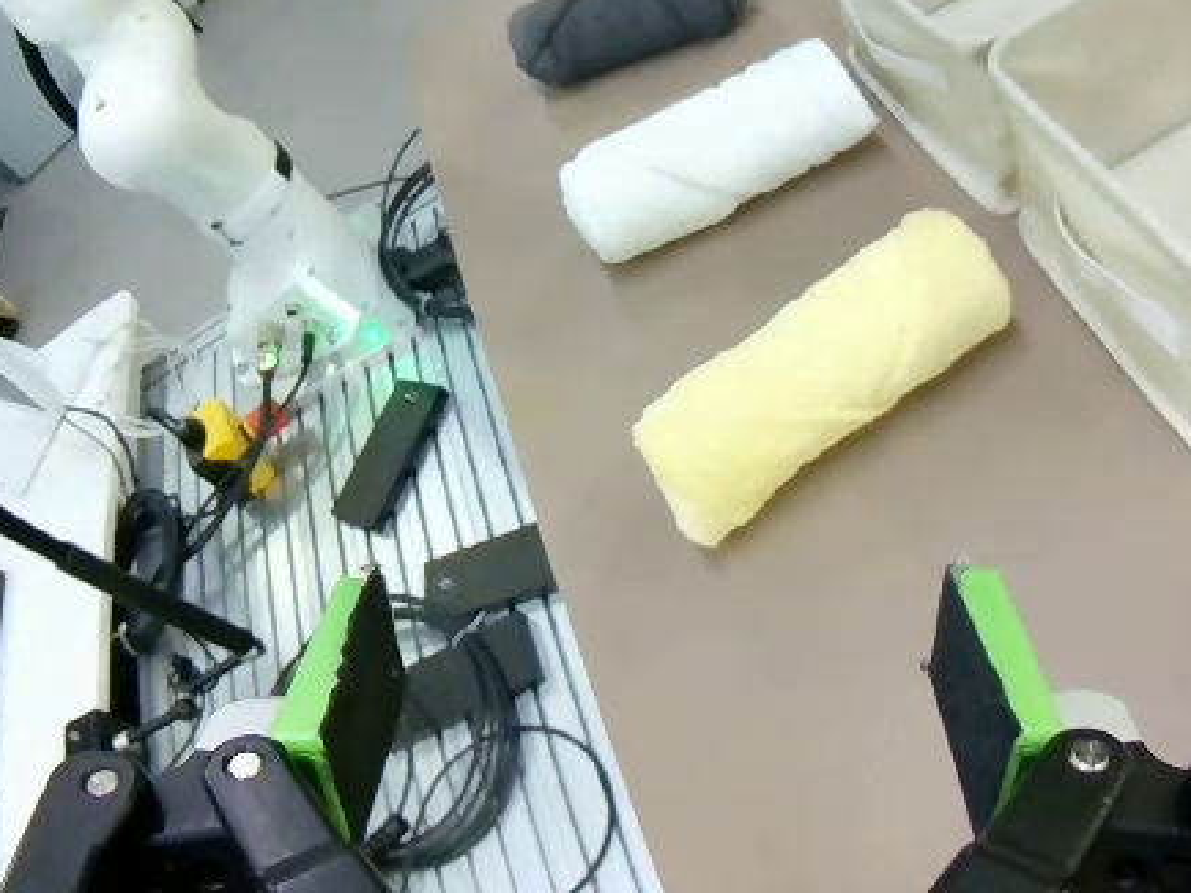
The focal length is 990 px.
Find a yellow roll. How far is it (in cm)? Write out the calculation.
Location: (921, 294)
Edge pixels: (662, 490), (984, 244)
Apparent size = √((984 − 662)² + (490 − 244)²) = 405 px
Physical size ≈ 21.8 cm
Depth = focal length × physical size / apparent size = 990 × 21.8 / 405 = 53.3 cm
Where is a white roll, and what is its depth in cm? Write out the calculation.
Location: (672, 176)
Edge pixels: (572, 221), (853, 85)
Apparent size = √((853 − 572)² + (221 − 85)²) = 312 px
Physical size ≈ 21.1 cm
Depth = focal length × physical size / apparent size = 990 × 21.1 / 312 = 67.0 cm
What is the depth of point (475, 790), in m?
0.673
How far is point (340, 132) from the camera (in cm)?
280.1
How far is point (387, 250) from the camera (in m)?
1.043
